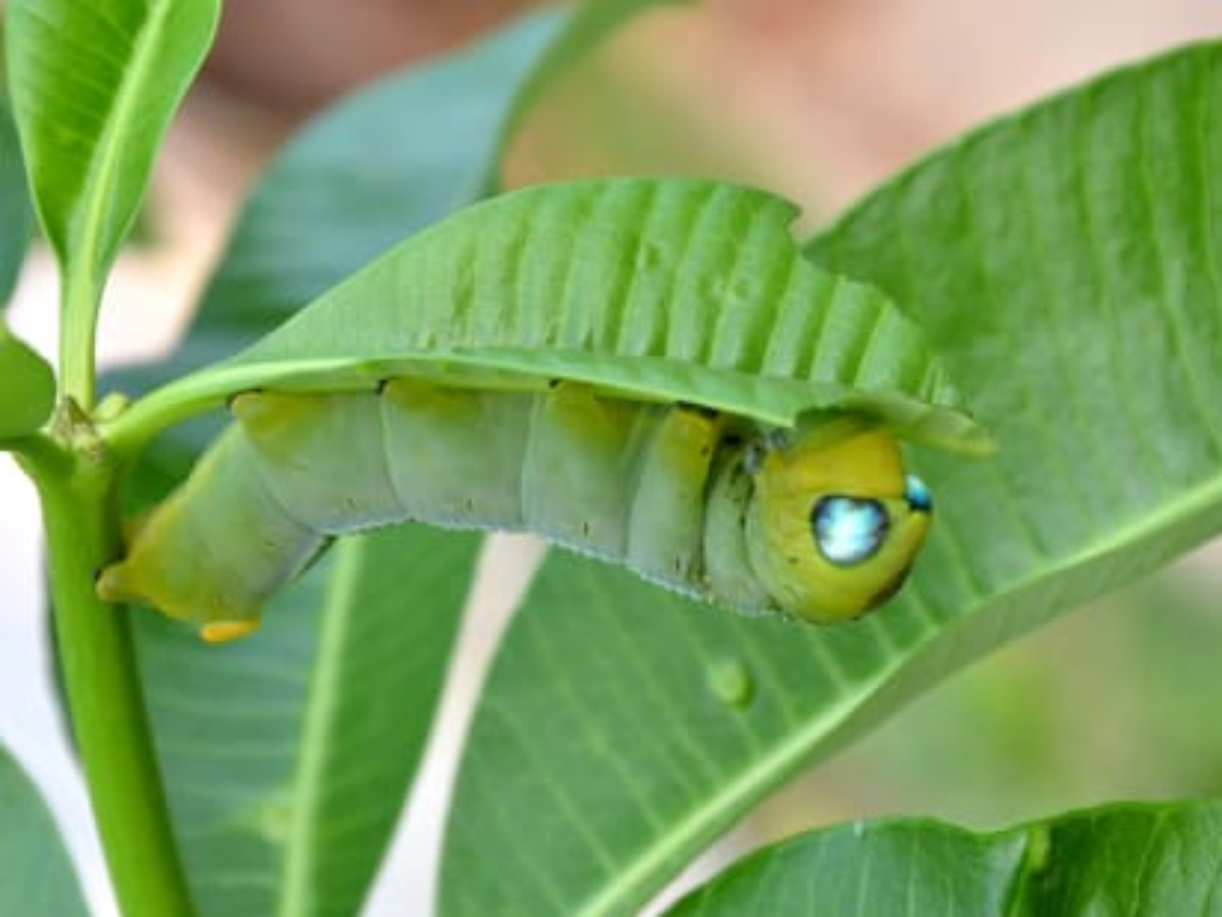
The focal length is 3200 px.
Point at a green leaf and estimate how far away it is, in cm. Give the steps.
Pixel: (609, 313)
Opposite edges: (140, 402), (917, 330)
Size in the image = √((917 − 140)² + (402 − 330)²) = 780 px
Actual size ≈ 6.9 cm
Distance from the camera = focal length × actual size / size in the image = 3200 × 6.9 / 780 = 28.3 cm
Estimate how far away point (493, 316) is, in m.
0.284
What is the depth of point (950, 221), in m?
0.352
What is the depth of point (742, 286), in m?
0.281
